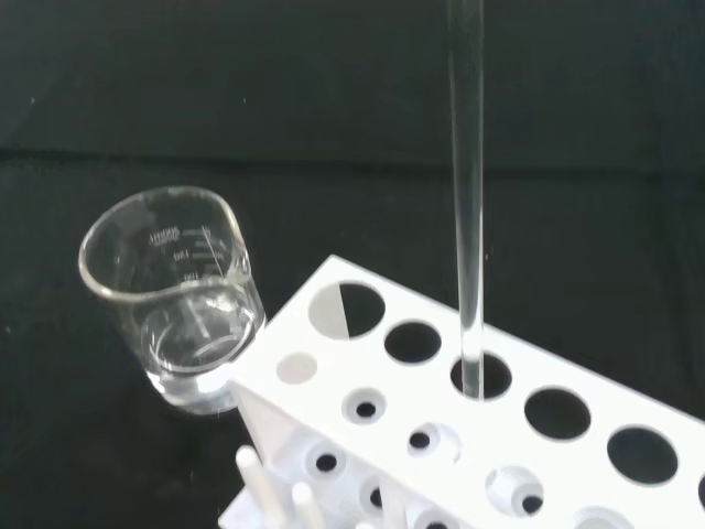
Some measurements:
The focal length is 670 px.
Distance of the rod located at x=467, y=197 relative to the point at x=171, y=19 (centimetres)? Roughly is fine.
52 centimetres

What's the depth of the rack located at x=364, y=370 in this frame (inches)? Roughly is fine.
10 inches

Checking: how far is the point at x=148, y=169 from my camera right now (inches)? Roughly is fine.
19 inches

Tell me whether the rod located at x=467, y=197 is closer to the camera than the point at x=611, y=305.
yes

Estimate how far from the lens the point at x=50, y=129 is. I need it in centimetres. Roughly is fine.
52 centimetres

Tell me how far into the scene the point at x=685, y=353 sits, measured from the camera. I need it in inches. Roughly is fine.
13 inches

